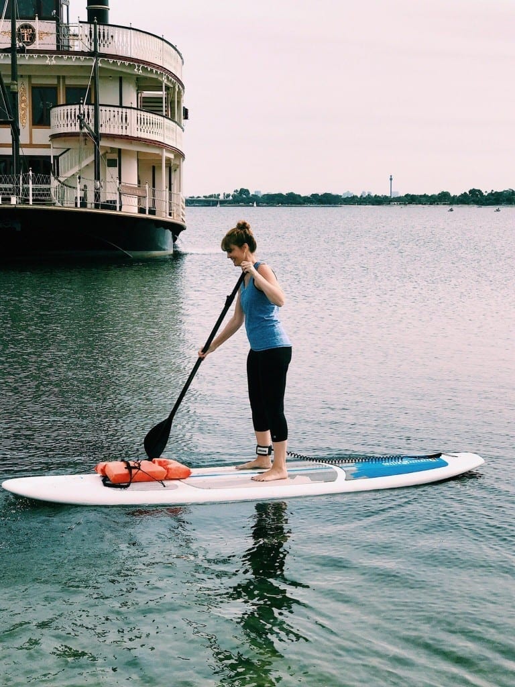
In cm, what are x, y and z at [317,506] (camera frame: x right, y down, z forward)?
(43, 117, 679)

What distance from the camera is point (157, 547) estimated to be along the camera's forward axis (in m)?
5.91

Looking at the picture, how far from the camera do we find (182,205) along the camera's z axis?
39.2 metres

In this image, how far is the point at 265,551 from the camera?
589 cm

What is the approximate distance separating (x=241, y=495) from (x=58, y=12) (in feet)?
97.1

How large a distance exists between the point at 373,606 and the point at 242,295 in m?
2.59

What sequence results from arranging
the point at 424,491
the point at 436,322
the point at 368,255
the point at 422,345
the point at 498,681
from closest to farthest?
the point at 498,681
the point at 424,491
the point at 422,345
the point at 436,322
the point at 368,255

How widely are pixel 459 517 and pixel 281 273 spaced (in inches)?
1088

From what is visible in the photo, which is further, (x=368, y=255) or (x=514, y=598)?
(x=368, y=255)

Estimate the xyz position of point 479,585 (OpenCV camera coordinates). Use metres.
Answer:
(1.29, 1.40, 5.45)

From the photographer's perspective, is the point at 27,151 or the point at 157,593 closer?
the point at 157,593

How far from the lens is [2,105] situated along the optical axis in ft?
103

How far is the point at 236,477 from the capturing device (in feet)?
23.3

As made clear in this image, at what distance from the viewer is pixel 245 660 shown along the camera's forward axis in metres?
4.58

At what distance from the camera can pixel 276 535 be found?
619 centimetres

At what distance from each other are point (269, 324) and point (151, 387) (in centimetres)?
448

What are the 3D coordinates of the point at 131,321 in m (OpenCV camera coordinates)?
(-2.26, -0.39, 16.92)

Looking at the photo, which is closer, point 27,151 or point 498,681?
point 498,681

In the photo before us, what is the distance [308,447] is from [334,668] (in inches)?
159

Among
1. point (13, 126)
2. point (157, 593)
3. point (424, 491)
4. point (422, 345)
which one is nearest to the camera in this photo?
point (157, 593)

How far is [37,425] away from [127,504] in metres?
2.74

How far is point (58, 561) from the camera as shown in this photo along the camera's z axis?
5652 mm

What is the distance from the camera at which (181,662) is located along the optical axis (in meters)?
4.54
